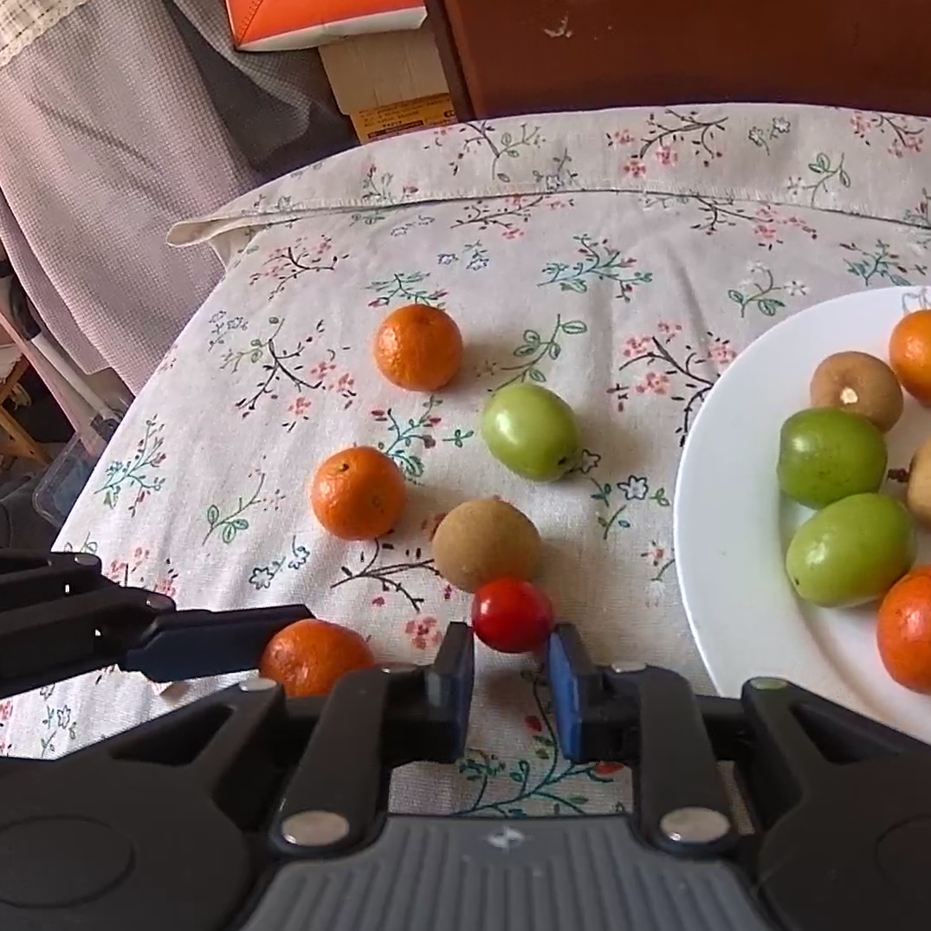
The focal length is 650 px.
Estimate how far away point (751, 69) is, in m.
0.27
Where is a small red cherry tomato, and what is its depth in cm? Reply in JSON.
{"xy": [513, 613], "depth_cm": 14.0}
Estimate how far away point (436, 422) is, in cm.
23.1
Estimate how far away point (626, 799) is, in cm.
14.2
